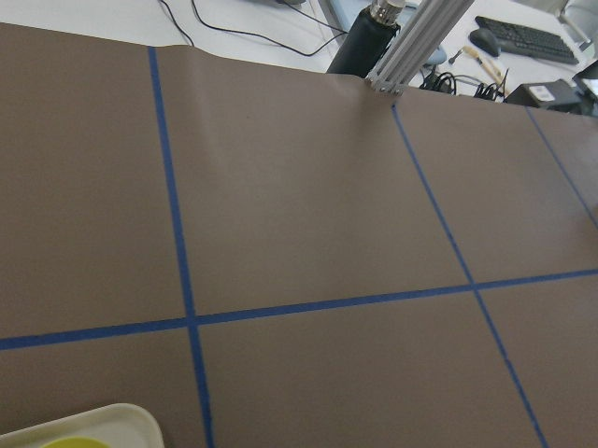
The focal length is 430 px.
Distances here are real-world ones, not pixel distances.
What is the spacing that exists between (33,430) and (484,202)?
67.9 cm

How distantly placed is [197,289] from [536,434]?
450 millimetres

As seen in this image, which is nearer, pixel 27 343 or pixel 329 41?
pixel 27 343

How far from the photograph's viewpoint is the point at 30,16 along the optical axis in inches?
26.57

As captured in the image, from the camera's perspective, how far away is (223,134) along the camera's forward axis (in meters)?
0.575

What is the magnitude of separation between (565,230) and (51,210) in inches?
31.85

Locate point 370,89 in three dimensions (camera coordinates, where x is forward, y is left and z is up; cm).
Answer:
(75.1, -12.3, 23.8)

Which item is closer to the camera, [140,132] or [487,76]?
[140,132]

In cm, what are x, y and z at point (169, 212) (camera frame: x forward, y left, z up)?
(48.8, 14.6, 1.6)

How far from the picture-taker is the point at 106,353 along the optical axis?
1.289 ft

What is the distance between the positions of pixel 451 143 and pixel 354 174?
24.6cm

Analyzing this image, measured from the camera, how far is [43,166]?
45.6 centimetres

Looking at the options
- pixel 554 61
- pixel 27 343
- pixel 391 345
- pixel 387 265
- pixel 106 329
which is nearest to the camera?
pixel 27 343

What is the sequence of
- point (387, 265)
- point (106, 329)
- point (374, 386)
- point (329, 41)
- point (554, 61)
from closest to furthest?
point (106, 329)
point (374, 386)
point (387, 265)
point (329, 41)
point (554, 61)

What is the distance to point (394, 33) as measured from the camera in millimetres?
732

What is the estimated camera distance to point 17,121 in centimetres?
46.8

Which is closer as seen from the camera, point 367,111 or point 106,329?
point 106,329

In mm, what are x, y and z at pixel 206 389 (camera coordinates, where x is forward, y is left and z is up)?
(410, 88, -154)

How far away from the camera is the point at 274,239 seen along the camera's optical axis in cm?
52.5

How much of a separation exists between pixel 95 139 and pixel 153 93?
108 mm

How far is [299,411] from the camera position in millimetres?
434

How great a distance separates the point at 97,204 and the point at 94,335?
14.0 centimetres

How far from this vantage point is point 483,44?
4.122 feet
